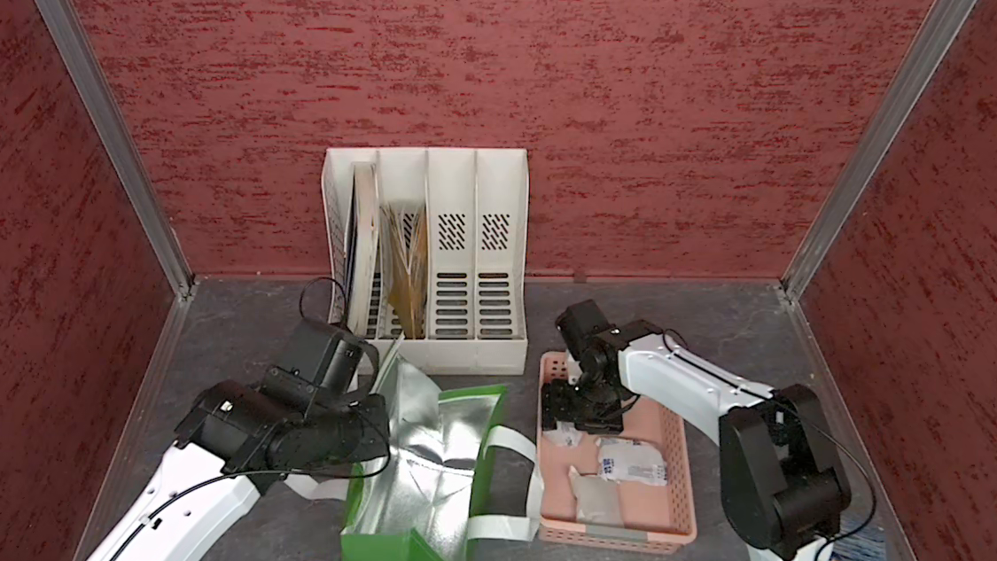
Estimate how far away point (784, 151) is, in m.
1.05
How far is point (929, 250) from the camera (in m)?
0.92
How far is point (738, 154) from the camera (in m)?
1.06
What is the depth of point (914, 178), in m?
0.96
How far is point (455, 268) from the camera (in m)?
1.23
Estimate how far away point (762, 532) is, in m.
0.56
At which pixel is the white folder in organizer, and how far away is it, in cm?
(364, 259), 100.0 cm
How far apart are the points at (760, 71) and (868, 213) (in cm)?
32.1
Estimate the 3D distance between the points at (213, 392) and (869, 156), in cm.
105.7
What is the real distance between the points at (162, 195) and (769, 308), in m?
1.12
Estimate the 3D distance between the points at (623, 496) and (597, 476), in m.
0.05
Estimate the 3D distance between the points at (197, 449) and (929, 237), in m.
1.00
